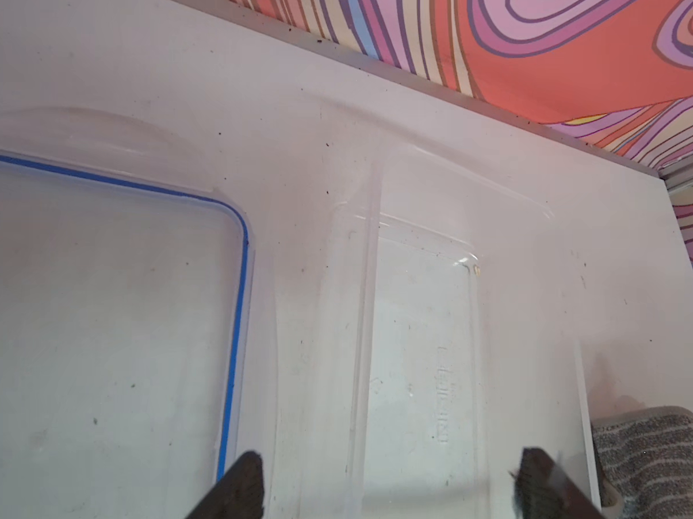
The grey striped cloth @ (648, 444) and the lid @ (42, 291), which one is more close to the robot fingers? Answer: The lid.
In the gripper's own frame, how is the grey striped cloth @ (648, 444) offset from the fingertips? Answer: Right 0.214 m, down 0.188 m, forward 0.158 m.
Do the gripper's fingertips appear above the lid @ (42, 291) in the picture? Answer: No.
